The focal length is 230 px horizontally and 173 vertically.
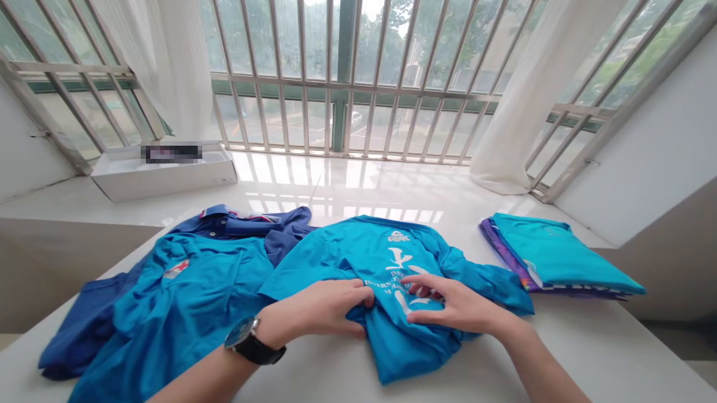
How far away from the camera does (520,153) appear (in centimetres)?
92.1

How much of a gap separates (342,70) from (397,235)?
3.002ft

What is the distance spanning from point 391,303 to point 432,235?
0.737 ft

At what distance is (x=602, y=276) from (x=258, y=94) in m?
1.274

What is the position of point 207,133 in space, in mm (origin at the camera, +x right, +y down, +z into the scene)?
(-689, -413, 1031)

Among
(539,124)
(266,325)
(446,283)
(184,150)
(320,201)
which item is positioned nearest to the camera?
(266,325)

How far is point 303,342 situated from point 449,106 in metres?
1.140

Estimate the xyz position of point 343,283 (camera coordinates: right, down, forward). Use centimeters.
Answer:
(-2.1, 15.7, 34.8)

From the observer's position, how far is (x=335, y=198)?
1.466 m

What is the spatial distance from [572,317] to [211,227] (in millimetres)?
696

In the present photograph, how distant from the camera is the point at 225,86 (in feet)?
3.259

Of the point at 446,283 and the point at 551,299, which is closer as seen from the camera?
the point at 446,283

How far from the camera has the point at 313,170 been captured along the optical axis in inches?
49.03

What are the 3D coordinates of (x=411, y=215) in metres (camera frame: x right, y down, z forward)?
(0.348, 0.115, 1.509)

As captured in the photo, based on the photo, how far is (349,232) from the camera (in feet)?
1.770

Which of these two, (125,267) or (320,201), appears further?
(320,201)

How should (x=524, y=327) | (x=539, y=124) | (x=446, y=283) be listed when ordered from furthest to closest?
(x=539, y=124) → (x=446, y=283) → (x=524, y=327)

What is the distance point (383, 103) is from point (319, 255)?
2.917 ft

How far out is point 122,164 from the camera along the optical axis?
2.535 feet

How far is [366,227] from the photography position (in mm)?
568

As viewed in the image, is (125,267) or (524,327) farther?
(125,267)

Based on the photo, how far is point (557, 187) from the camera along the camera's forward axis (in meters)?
0.853

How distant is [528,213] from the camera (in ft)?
3.072
